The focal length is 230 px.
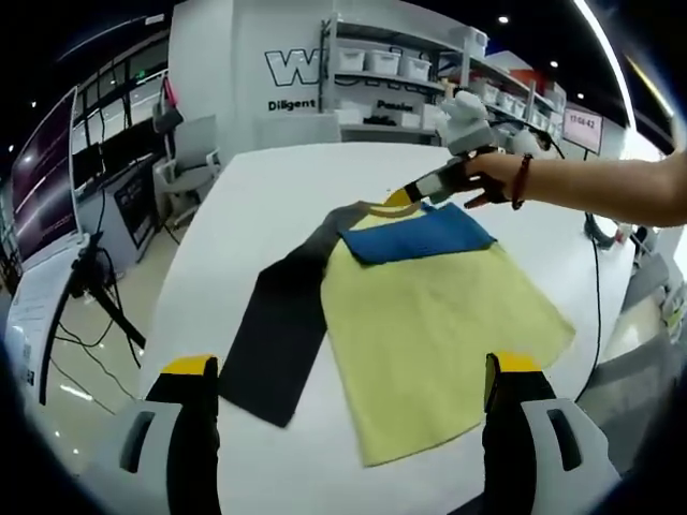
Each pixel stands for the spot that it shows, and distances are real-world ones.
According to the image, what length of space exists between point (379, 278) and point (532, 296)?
0.897 feet

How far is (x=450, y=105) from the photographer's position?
0.205m

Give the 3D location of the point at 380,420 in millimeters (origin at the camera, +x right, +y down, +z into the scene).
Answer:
(30, 152, 172)

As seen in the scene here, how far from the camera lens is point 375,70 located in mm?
1590

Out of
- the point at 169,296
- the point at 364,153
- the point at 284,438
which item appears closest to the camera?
the point at 284,438

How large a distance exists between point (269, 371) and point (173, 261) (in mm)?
289

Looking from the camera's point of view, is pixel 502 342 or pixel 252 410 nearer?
pixel 252 410

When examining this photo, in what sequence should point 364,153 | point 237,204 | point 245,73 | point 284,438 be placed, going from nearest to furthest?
point 284,438 → point 237,204 → point 364,153 → point 245,73

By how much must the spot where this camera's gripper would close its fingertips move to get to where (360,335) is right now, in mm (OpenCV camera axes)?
(16, 38, 122)

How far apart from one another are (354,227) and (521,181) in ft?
0.939

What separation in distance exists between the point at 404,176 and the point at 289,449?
0.693 metres

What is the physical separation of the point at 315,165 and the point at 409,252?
1.630 feet

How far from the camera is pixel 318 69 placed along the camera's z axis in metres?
1.890

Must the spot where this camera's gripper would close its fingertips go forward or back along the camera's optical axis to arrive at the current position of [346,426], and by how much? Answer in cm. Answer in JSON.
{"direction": "forward", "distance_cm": 4.4}

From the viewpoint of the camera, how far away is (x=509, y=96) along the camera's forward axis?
1955mm

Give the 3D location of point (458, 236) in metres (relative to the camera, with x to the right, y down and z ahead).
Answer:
(0.211, -0.039, 0.399)

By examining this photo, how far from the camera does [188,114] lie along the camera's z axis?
152.5 centimetres

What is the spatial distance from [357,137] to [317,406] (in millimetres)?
2707

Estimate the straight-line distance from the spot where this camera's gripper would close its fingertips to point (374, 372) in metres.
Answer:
0.115

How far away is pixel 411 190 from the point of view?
28.6cm

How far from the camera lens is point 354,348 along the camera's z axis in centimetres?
23.3

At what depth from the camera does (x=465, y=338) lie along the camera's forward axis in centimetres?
24.0

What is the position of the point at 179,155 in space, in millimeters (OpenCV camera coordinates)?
(-1577, -955, 1539)

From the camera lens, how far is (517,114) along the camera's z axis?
84.92 inches

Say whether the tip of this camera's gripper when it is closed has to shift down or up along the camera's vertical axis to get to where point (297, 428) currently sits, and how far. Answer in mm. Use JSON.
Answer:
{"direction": "down", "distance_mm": 108}

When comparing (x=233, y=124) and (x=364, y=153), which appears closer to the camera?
(x=364, y=153)

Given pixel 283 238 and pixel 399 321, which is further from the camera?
pixel 283 238
